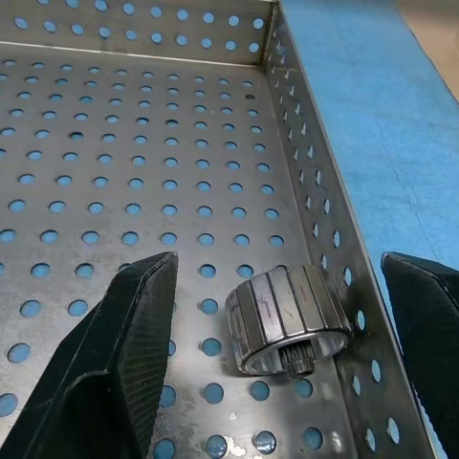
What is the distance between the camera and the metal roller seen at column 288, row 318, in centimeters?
10.5 cm
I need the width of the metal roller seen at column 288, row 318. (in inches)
1.3 in
